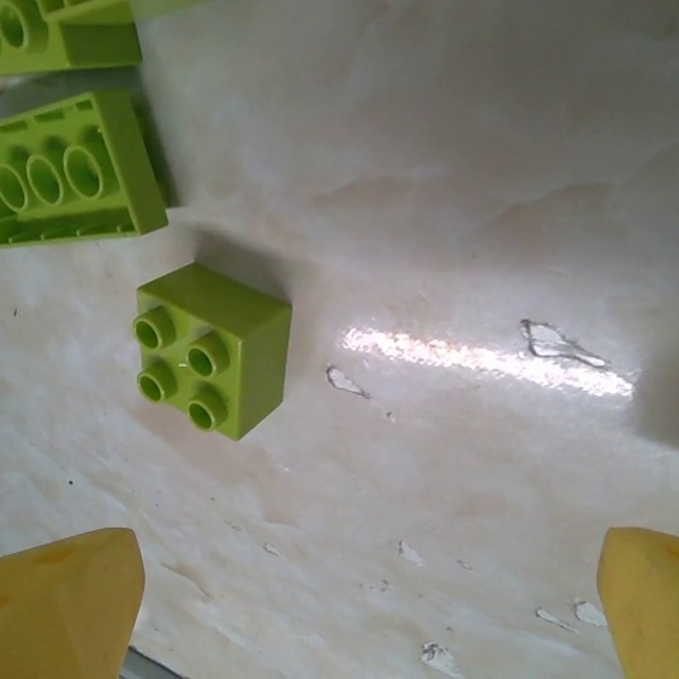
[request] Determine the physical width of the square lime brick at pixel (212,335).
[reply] 3.9 centimeters or so.
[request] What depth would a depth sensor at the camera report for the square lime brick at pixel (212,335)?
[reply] Estimated at 12.4 centimeters.
